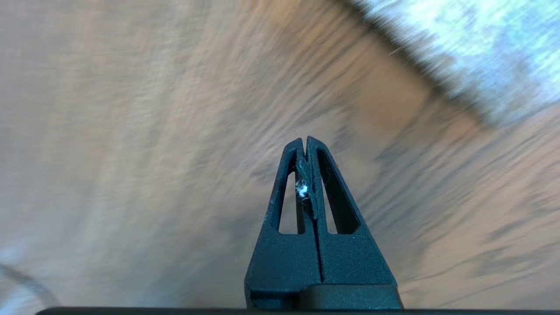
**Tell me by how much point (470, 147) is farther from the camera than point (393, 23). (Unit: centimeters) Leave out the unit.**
5.3

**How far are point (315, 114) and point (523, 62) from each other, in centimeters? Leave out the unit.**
12.7

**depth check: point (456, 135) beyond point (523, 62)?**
yep

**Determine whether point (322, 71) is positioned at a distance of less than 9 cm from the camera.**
nope

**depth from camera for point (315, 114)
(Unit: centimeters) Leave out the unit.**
22.1

